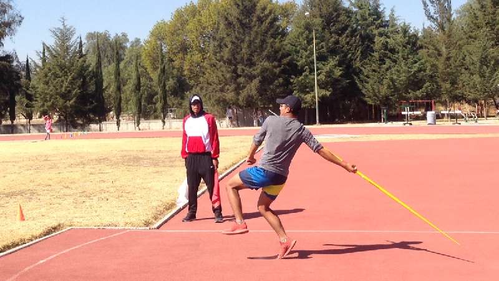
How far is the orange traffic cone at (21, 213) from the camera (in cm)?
942.2
